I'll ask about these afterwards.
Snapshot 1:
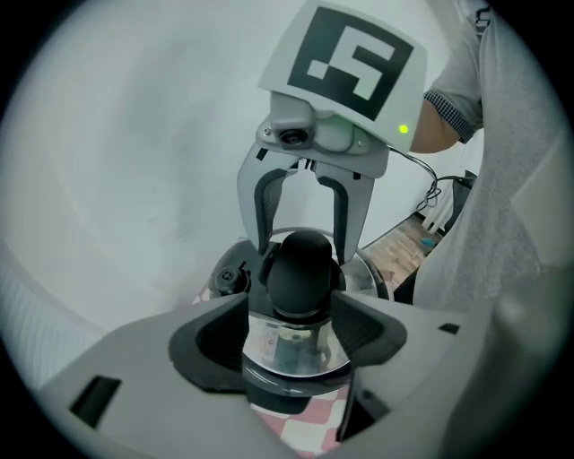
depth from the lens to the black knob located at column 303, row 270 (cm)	12.8
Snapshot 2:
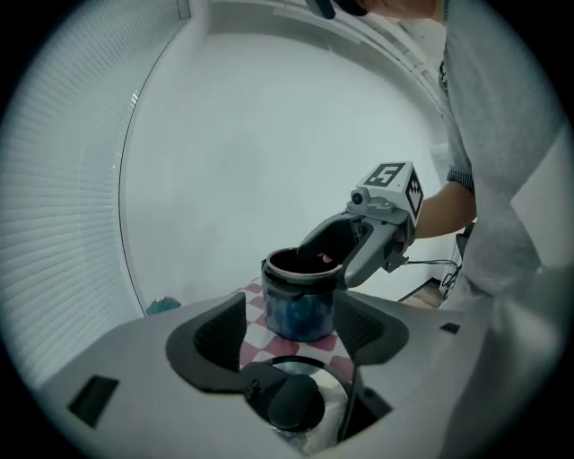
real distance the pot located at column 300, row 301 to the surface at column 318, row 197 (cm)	64.2
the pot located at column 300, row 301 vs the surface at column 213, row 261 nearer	pot located at column 300, row 301
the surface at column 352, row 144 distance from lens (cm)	82.4
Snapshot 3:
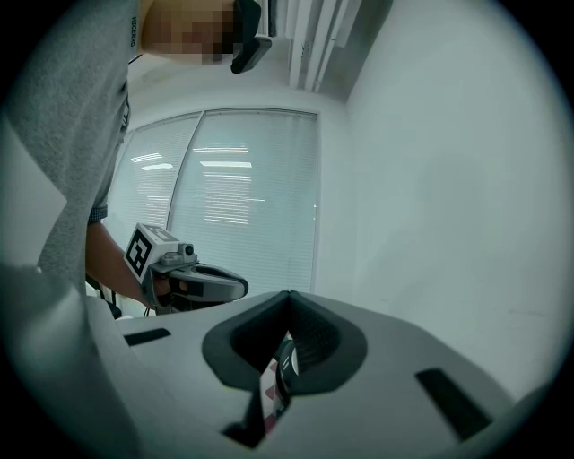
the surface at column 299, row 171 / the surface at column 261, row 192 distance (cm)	31.2
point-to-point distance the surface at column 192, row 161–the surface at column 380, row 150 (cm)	132.6
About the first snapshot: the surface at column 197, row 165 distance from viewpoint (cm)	32.6
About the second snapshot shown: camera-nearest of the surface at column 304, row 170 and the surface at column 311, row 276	surface at column 311, row 276
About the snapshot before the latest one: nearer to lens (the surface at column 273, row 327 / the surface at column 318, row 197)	surface at column 273, row 327
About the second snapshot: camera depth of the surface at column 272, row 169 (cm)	69.8
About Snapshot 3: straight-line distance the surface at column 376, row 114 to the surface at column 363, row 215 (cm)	67.0
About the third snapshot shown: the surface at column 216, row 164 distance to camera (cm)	90.6
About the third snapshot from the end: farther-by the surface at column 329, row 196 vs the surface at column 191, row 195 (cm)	25.7
